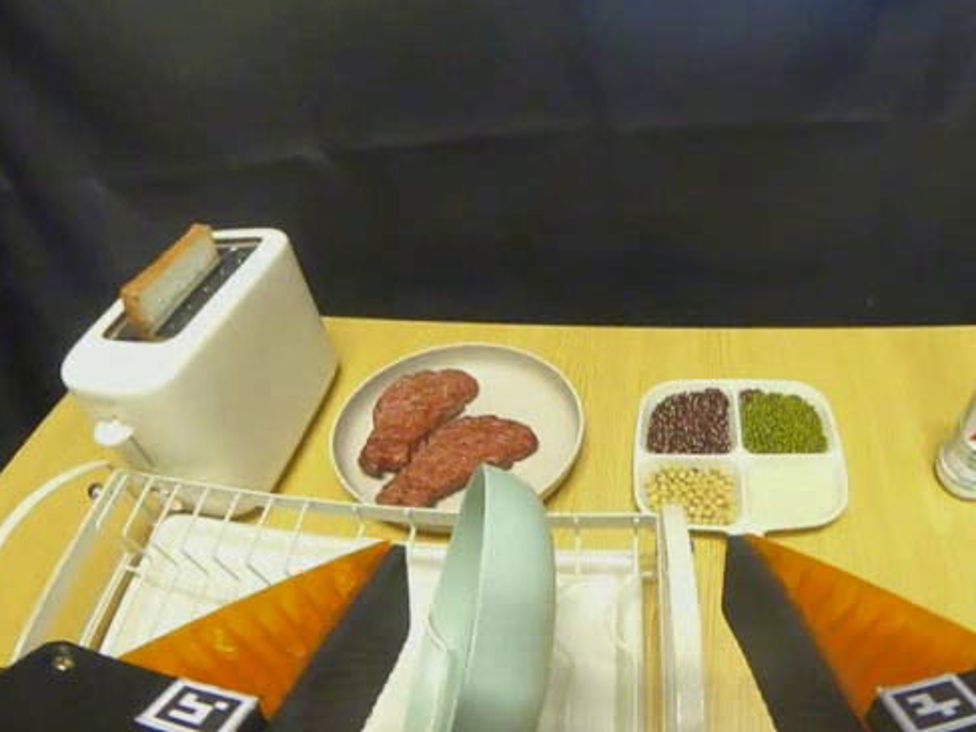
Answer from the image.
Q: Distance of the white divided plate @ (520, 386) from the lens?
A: ~54.7 centimetres.
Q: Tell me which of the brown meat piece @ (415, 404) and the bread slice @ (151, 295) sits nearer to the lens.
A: The bread slice.
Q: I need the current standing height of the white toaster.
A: ~16.5 centimetres.
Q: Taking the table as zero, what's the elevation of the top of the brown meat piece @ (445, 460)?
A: ~3.1 centimetres.
